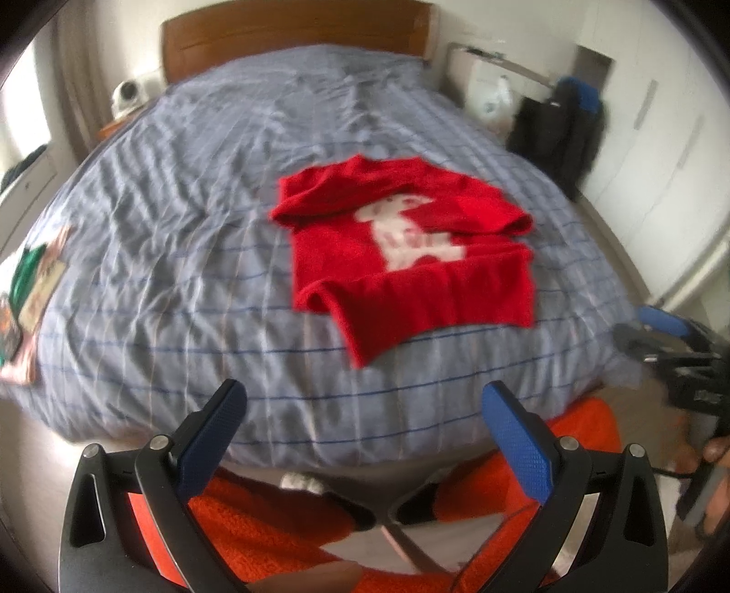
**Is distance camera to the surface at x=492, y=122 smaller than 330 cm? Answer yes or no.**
yes

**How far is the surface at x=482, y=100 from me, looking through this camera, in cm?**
130 cm

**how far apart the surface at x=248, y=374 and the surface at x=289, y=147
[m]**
0.51 m

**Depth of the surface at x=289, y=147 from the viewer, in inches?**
22 in

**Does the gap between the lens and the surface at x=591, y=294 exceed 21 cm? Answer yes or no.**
yes

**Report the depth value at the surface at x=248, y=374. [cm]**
28 cm

